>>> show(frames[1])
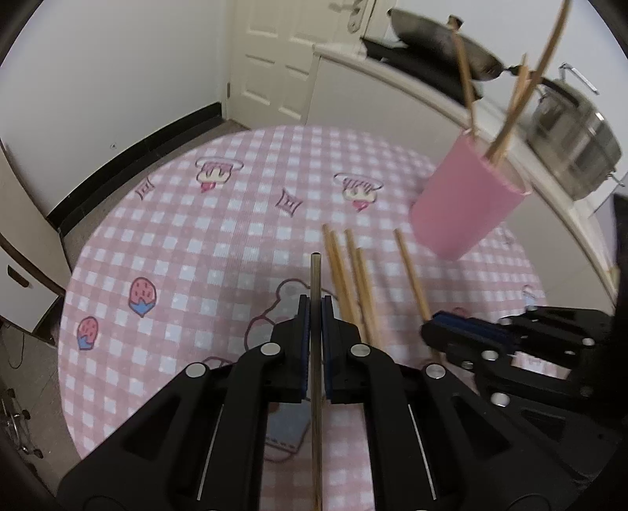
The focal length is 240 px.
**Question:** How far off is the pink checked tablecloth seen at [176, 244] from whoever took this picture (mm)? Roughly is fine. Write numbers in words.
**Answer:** One hundred eighty millimetres.

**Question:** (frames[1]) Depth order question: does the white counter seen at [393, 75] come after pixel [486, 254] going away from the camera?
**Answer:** Yep.

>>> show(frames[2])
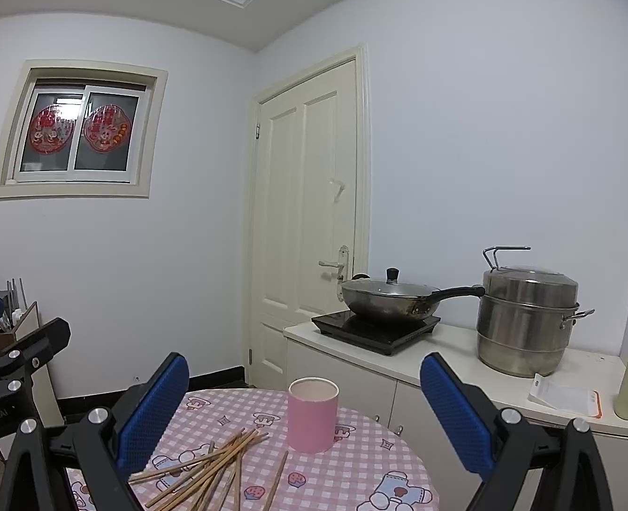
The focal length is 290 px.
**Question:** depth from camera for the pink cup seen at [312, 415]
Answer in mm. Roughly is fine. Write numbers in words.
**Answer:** Three hundred ninety millimetres.

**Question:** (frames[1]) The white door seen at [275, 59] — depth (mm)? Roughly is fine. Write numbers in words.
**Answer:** Nine hundred seventy-two millimetres.

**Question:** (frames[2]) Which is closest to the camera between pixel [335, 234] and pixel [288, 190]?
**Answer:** Pixel [335, 234].

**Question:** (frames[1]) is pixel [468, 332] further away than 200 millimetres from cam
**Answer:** Nope.

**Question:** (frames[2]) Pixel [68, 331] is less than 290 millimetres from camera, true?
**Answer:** Yep.

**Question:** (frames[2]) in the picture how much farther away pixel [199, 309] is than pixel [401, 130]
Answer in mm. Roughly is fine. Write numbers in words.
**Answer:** Six hundred thirty-five millimetres.

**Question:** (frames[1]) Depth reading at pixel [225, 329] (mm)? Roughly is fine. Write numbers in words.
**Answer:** One hundred fifty-four millimetres.

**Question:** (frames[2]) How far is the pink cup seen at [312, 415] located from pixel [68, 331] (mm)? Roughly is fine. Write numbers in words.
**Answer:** Three hundred sixty-two millimetres.

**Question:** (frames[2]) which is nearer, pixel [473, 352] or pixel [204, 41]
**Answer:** Pixel [473, 352].

